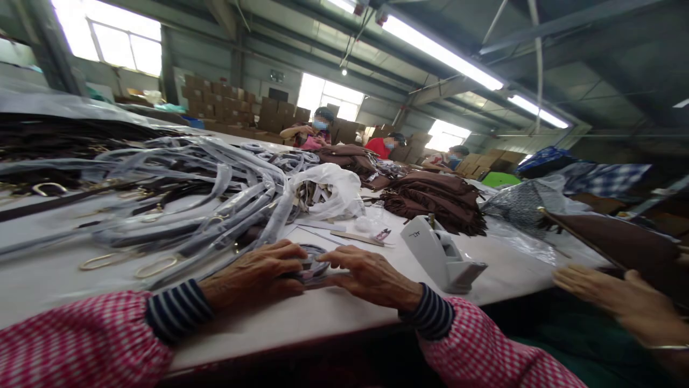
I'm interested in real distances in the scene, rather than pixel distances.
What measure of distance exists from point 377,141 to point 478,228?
5.321 ft

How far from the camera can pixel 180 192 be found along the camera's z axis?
430mm

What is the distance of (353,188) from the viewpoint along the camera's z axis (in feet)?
1.621

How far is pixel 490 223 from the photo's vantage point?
0.796m

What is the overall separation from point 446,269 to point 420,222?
0.152 m

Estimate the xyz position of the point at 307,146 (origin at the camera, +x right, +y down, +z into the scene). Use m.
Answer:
(-0.363, -0.586, 1.606)

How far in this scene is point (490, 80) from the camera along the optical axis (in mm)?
1204

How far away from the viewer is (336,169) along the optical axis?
1.702ft

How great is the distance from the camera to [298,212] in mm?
445

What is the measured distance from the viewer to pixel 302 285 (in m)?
0.261

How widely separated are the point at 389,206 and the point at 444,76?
19.826ft

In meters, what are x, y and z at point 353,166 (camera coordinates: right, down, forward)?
(0.049, -0.205, 1.003)

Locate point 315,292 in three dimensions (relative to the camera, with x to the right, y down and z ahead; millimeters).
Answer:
(-47, 210, 266)

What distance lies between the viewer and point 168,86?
13.411 feet

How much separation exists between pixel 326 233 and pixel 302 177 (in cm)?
21.3

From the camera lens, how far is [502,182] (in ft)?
7.322

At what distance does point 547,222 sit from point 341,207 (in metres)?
0.664

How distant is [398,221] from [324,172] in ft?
1.104
